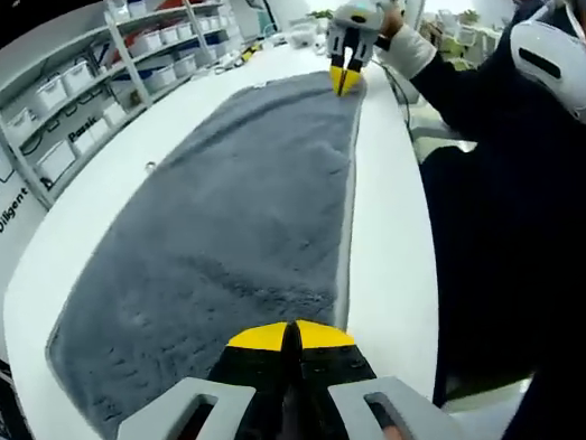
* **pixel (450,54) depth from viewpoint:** 236.6 cm.
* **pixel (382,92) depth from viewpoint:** 34.5 cm.
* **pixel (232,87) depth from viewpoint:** 63.3 cm.
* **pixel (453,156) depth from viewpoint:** 29.8 cm.
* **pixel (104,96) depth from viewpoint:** 189.8 cm.
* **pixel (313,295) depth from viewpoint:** 14.8 cm.
